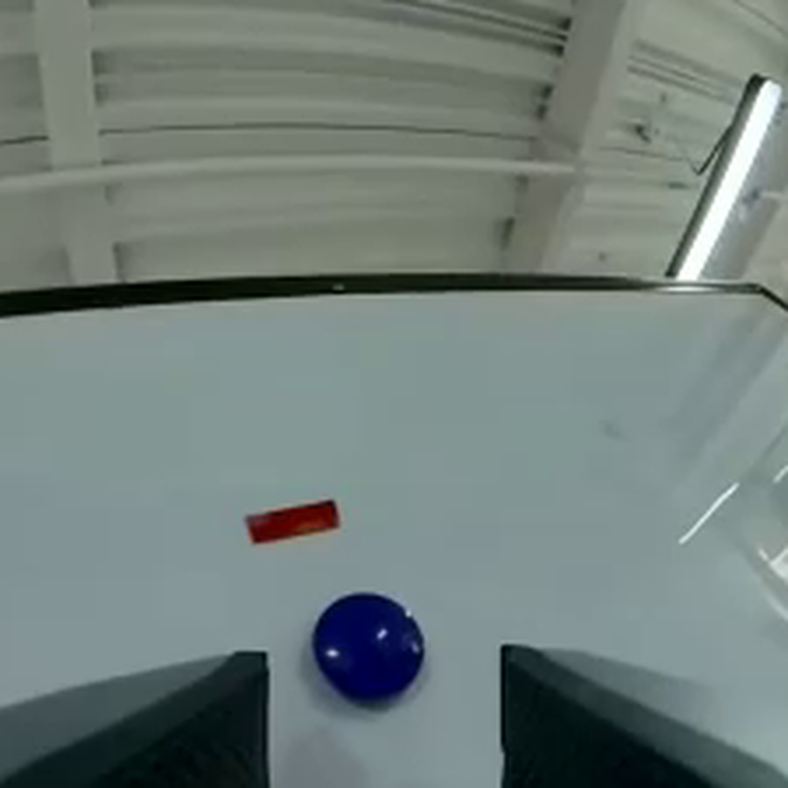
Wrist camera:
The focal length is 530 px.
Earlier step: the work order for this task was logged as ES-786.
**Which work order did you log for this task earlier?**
Work order ES-786

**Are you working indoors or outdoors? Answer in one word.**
Indoors

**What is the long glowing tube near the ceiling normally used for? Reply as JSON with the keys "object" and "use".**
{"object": "tube light", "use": "lighting the room"}

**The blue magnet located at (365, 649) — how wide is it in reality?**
2.8 cm

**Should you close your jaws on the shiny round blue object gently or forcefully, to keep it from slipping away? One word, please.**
Gently

